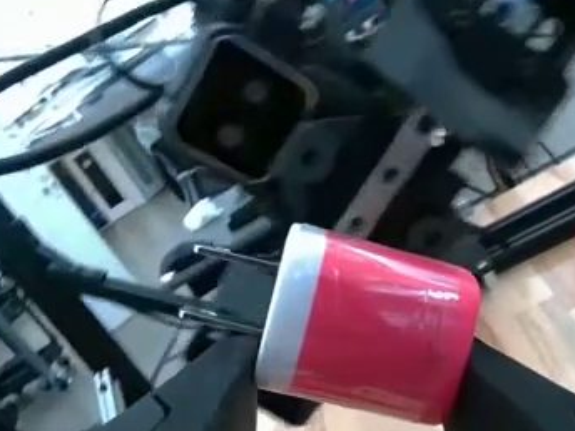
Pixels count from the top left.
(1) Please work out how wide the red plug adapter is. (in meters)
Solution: 0.034 metres, roughly.
